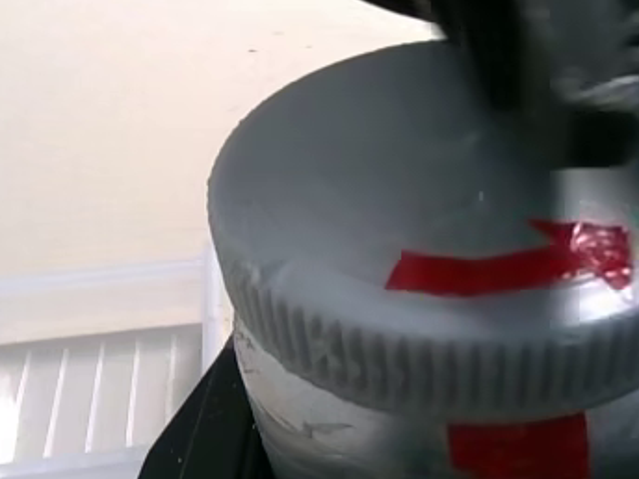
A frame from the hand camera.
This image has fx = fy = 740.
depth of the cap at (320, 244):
8 centimetres
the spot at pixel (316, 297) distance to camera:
7 centimetres
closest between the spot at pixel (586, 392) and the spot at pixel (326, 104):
The spot at pixel (586, 392)
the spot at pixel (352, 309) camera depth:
7 centimetres
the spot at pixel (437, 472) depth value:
8 centimetres
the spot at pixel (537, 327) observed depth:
7 centimetres
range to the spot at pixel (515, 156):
8 centimetres
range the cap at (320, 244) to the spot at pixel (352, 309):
1 centimetre
